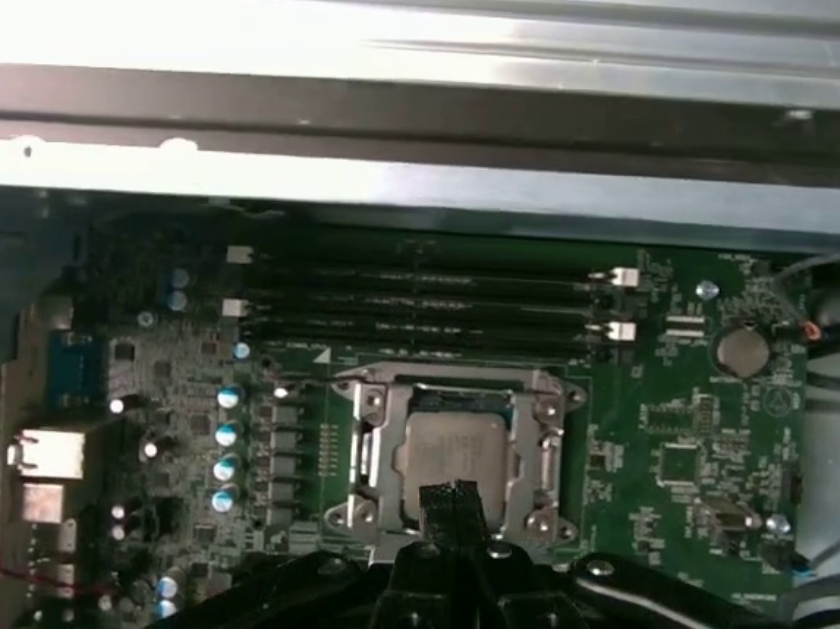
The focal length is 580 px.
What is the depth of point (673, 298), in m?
0.238
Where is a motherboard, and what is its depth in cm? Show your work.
Position in the image: (298, 376)
Opposite edges: (104, 424), (802, 400)
Size in the image = sqrt((802 - 104)**2 + (424 - 400)**2) = 698 px
Physical size ~ 28.2 cm
Depth = focal length * physical size / size in the image = 580 * 28.2 / 698 = 23.4 cm
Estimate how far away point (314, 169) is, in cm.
8.8
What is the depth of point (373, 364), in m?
0.236
